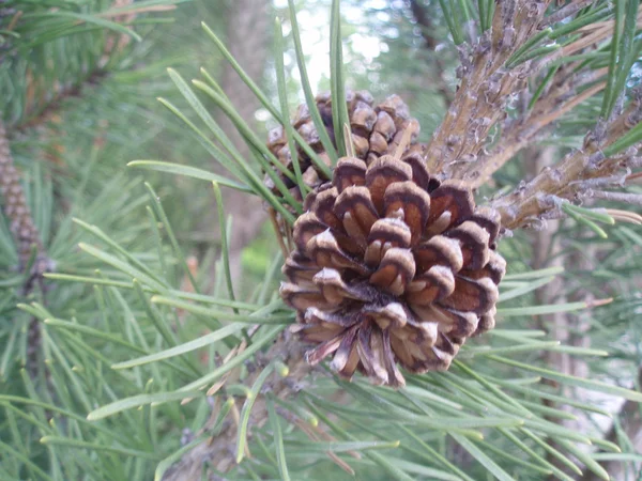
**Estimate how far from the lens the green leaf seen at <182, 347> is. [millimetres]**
175 mm

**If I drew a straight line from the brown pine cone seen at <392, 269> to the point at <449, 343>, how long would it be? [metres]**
0.022 m

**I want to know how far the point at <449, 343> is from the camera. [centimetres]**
17.7 cm

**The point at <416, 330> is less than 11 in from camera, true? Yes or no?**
yes

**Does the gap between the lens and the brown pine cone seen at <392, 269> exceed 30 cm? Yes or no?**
no

